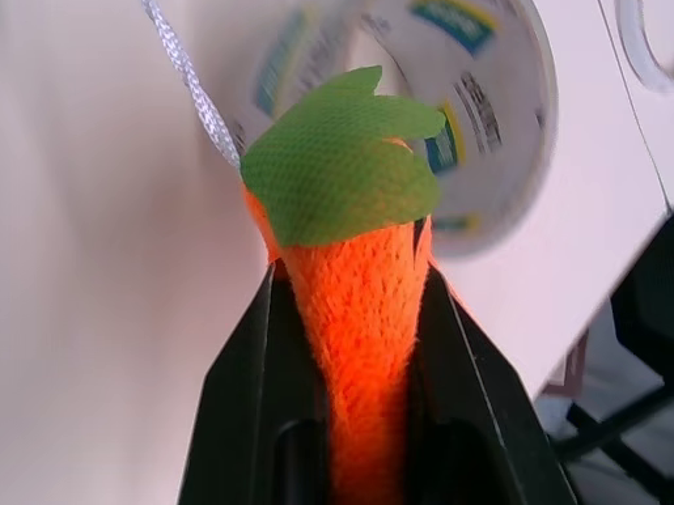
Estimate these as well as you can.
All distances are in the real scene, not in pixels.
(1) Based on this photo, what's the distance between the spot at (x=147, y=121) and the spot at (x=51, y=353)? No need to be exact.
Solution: 3 inches
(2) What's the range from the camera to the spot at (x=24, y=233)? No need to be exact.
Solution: 5 inches
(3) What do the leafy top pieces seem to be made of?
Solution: Thin felt-like fabric
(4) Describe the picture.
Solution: Black gripper fingers hold an orange plush carrot with a green top and a pale cord above a white table, with a roll of tape behind it.
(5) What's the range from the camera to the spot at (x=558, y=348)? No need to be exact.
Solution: 11 inches
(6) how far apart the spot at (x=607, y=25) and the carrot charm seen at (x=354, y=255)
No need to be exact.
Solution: 13 inches
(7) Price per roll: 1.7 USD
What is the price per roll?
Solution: 1.7 USD
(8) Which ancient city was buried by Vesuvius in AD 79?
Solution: Pompeii
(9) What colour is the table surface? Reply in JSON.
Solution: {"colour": "white"}
